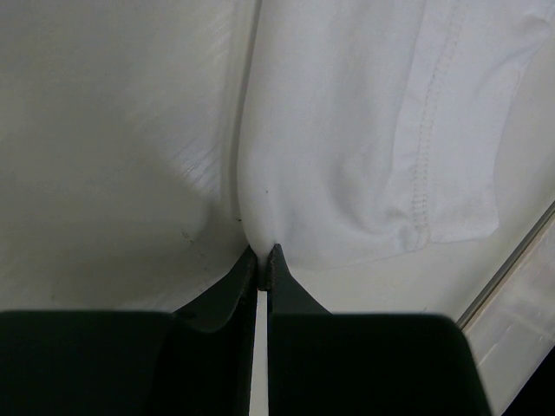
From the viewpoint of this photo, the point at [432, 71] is 16.1 cm away.
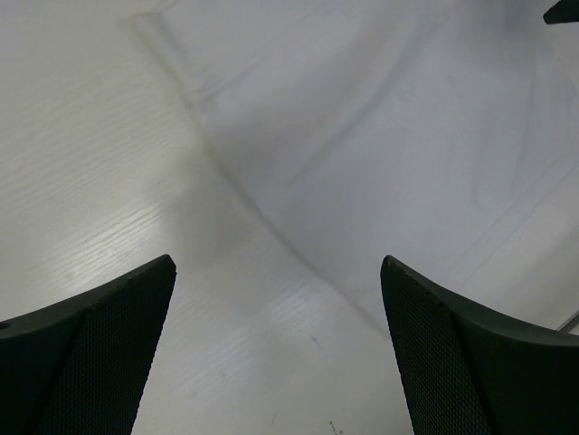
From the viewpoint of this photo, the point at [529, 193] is 36.0 cm away.
